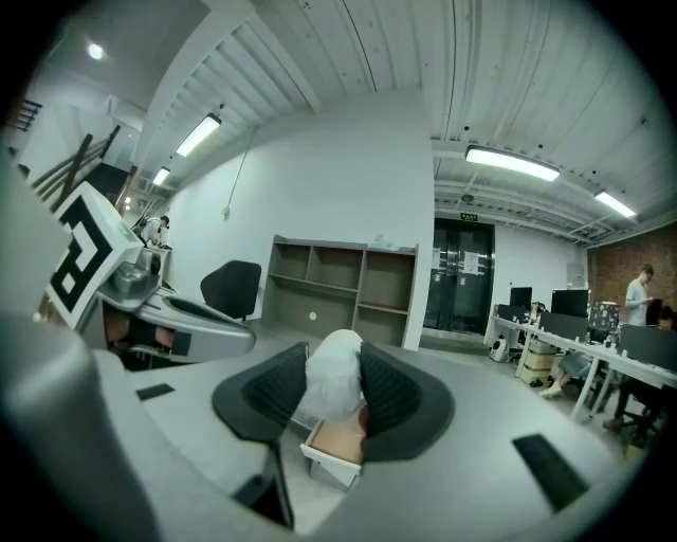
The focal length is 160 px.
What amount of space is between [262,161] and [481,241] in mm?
4051

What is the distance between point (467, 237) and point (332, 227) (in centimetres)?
333.2

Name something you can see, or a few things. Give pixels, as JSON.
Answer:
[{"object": "open drawer", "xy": [335, 451]}]

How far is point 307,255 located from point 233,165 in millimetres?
1789

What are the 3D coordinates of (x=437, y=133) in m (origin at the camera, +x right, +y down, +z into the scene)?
(1.164, -1.559, 1.343)

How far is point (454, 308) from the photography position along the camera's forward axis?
2.79 metres

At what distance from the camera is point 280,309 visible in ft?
3.55

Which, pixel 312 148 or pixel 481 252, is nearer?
pixel 312 148

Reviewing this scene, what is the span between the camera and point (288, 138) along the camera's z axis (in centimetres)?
128.7

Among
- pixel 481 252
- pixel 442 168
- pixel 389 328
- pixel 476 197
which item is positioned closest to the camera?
pixel 389 328

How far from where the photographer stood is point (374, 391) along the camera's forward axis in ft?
0.28

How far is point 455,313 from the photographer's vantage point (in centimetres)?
277.0

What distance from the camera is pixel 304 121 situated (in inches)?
49.07

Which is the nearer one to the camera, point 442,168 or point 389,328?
point 389,328

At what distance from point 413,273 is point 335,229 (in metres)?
0.53

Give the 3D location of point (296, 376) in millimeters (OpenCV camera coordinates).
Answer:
(-27, 72, 91)

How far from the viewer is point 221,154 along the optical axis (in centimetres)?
186.5

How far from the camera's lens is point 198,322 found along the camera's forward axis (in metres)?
0.10
